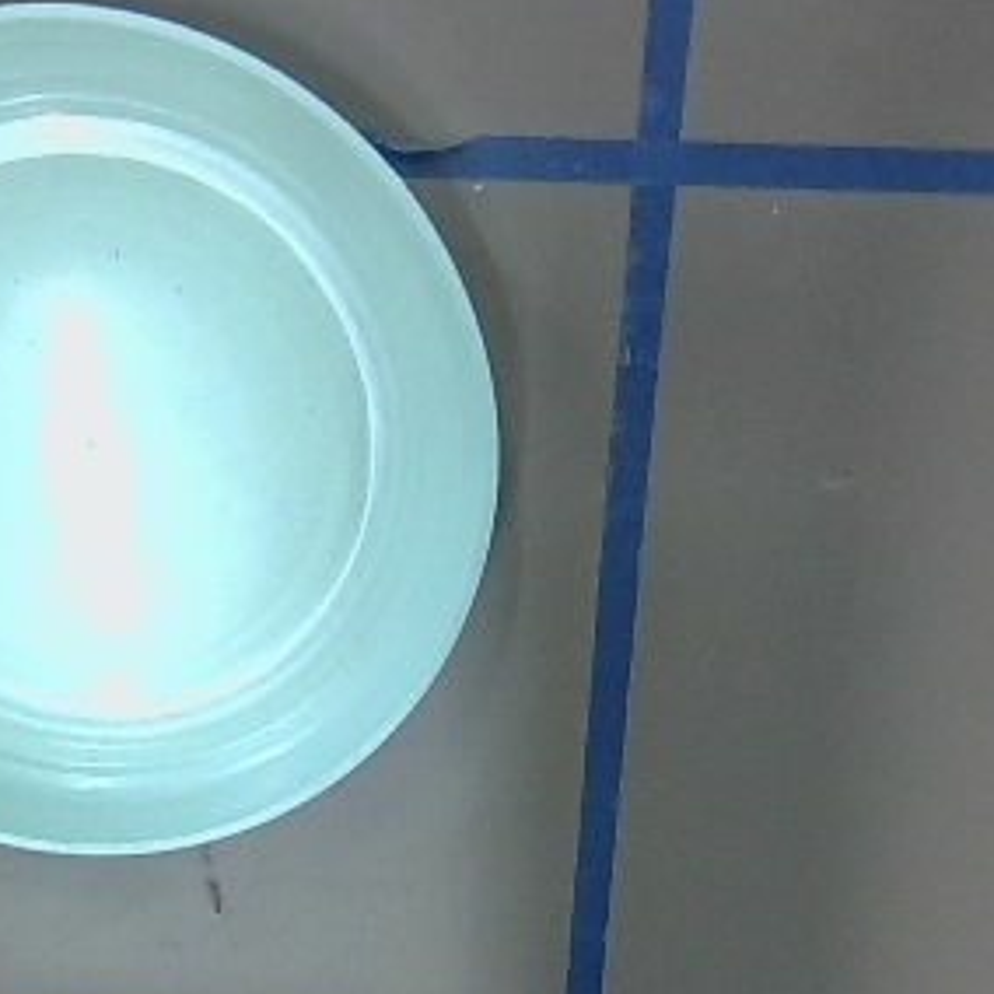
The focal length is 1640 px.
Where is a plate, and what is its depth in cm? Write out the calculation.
Location: (75, 407)
Edges: (71, 5), (71, 848)
Size in the image = 848 - 5 = 843 px
Physical size ≈ 19.5 cm
Distance = focal length * physical size / size in the image = 1640 * 19.5 / 843 = 37.9 cm
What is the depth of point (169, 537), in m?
0.40
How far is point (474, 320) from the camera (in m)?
0.36
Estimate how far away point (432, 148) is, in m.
0.37
